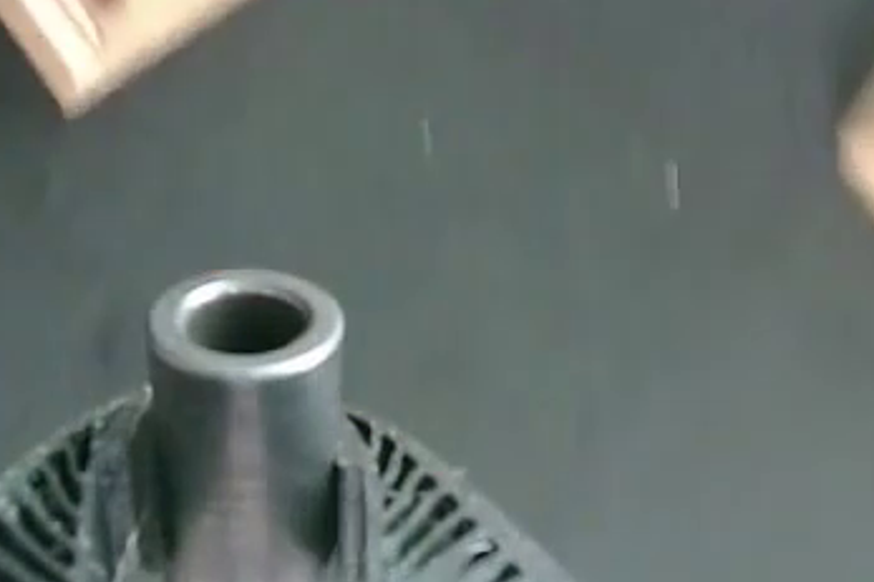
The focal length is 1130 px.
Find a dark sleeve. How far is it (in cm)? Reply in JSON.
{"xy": [243, 510], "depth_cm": 11.8}
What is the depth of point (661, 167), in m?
0.375
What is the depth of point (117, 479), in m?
0.119
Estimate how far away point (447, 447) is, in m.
0.346
